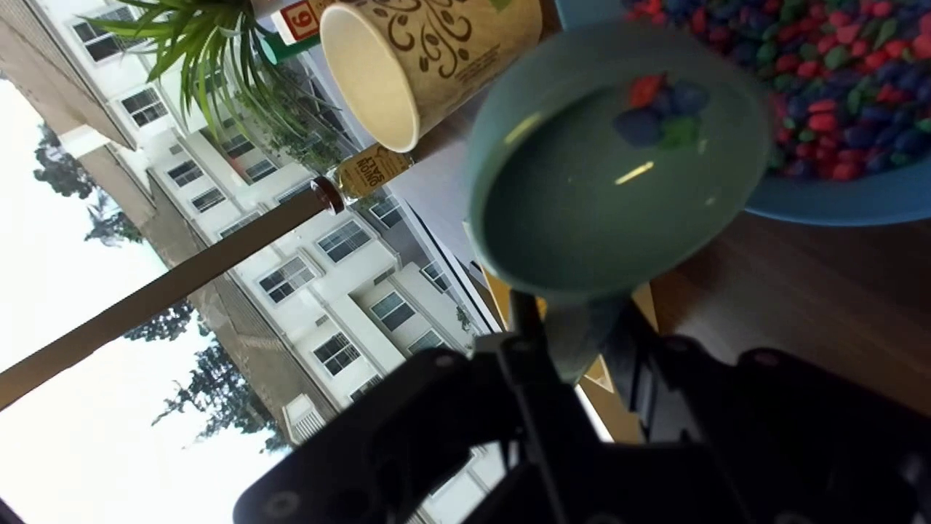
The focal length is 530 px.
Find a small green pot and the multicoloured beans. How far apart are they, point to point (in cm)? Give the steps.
Small green pot: pixel (596, 210), depth ≈ 12.8 cm
Multicoloured beans: pixel (850, 94), depth ≈ 17.6 cm
Gap across the image ≈ 10.5 cm
Depth gap = 17.6 - 12.8 = 4.8 cm
Distance = √(gap across the image² + depth gap²) = √(10.5² + 4.8²) = 11.5 cm
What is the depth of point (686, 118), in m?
0.107
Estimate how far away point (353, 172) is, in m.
0.559
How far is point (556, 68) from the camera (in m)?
0.094
